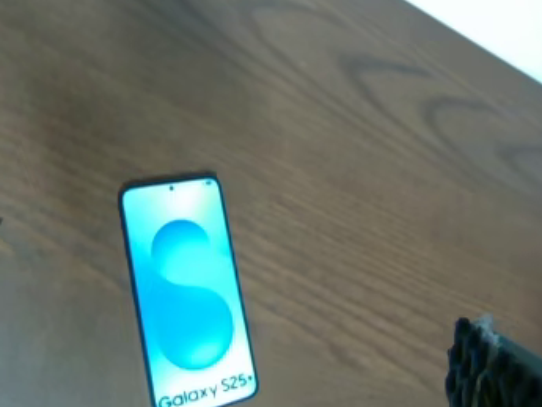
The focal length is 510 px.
Question: Out of the surface at <352, 387> and the surface at <509, 275>, which one is the farther away? Format: JSON
Answer: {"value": "surface at <509, 275>"}

Question: Out of the surface at <281, 121> and the surface at <464, 274>, which one is the farther away? Format: JSON
Answer: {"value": "surface at <464, 274>"}

Question: Out of the surface at <538, 32> and the surface at <238, 77>, which one is the farther away? Format: JSON
Answer: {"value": "surface at <538, 32>"}

Question: the depth at the surface at <498, 170>? Answer in centimeters. Format: JSON
Answer: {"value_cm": 52.9}

